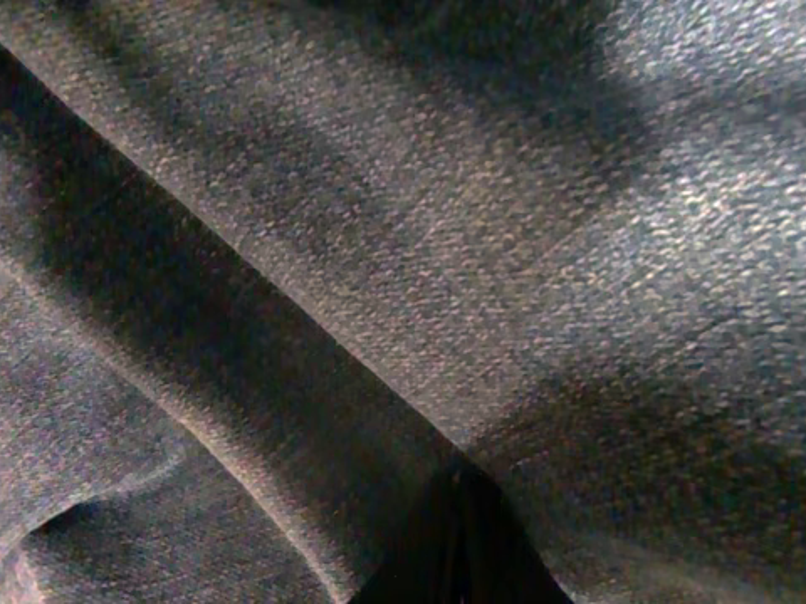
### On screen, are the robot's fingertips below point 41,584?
No

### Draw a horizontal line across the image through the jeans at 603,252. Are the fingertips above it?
No

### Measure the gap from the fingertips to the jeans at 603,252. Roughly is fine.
Roughly 5 cm

